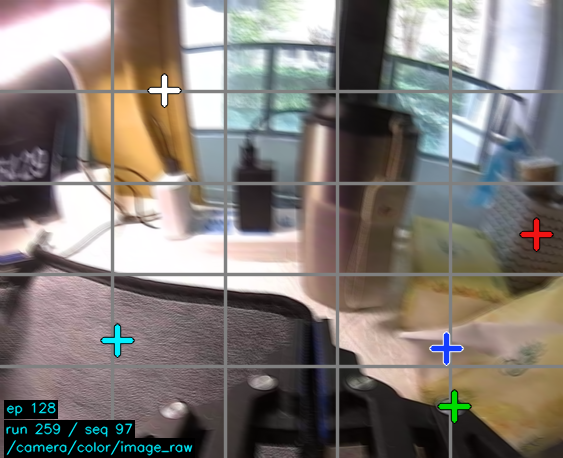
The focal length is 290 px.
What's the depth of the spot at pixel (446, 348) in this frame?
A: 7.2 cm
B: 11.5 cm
B: 11.5 cm
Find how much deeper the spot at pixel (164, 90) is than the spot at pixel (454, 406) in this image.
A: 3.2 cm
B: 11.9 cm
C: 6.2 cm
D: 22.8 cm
D: 22.8 cm
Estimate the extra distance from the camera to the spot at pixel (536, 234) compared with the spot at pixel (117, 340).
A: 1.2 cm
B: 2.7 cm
B: 2.7 cm
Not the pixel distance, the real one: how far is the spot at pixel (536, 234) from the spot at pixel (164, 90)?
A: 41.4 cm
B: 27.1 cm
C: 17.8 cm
A: 41.4 cm
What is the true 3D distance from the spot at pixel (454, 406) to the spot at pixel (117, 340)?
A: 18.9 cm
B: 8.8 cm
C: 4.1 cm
A: 18.9 cm
